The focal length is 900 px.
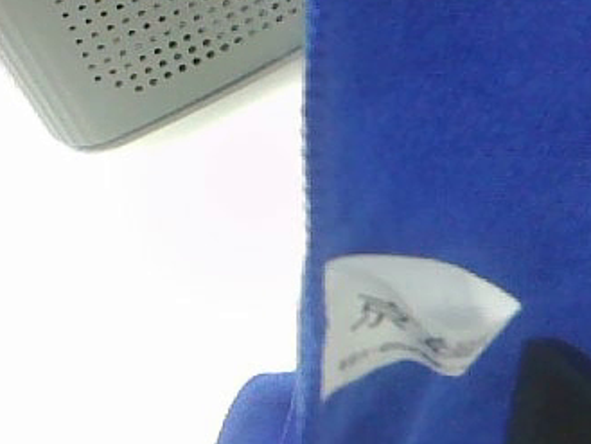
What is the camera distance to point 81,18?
498 mm

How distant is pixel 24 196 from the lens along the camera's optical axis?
56.5 cm

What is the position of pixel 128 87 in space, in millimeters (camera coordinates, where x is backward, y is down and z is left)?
(-544, -83, 103)

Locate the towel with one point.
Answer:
(557, 42)

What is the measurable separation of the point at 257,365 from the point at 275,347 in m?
0.013

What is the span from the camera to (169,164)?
55.2 cm

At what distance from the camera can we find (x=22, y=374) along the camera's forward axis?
48.0cm

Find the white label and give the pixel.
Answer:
(414, 331)

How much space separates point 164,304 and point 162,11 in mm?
169

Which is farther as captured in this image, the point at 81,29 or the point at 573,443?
the point at 81,29

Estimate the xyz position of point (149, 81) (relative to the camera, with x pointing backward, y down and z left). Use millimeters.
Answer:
(-546, -87, 90)

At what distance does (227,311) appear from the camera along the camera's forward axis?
476mm

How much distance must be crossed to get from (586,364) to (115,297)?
0.410 m

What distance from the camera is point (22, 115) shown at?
615 millimetres

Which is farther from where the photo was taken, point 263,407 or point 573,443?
point 263,407

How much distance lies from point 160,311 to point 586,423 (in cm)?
39.7

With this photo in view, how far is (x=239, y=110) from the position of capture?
1.861ft

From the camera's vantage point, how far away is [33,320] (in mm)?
502

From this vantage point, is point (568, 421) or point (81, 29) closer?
point (568, 421)
